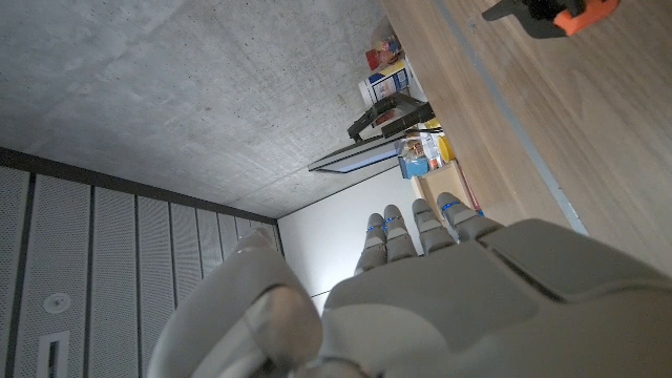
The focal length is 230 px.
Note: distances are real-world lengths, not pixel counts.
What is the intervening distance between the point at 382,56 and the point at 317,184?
1405 millimetres

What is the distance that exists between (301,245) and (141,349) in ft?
5.168

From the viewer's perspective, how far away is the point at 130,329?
44.89 inches

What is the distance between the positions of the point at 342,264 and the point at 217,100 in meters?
1.800

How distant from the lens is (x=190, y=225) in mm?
1669

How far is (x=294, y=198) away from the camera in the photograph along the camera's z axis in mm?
2400

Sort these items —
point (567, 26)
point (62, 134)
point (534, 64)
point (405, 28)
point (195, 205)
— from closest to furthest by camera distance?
1. point (567, 26)
2. point (534, 64)
3. point (405, 28)
4. point (62, 134)
5. point (195, 205)

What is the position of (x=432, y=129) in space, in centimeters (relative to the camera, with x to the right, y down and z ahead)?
(28.9, -19.9, 70.9)

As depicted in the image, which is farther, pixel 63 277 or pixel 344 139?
pixel 344 139

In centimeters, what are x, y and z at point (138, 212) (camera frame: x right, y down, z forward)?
(-116.2, 6.4, 135.9)

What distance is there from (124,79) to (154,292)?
1.006m

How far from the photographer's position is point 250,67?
38.74 inches

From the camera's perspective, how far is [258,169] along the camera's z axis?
1.709 meters

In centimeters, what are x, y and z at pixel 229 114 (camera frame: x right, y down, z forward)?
(-54.4, -39.8, 117.6)

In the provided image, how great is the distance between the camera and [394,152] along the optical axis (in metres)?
1.205

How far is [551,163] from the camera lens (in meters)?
0.245

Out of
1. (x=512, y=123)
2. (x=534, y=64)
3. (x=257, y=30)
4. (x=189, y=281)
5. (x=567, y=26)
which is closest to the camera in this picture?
(x=567, y=26)

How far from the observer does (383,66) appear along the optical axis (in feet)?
3.311

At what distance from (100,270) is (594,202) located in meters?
1.661

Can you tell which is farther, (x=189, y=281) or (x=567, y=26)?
(x=189, y=281)

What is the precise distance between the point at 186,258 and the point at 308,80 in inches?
51.36

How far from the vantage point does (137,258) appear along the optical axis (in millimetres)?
1272

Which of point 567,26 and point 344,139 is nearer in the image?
point 567,26
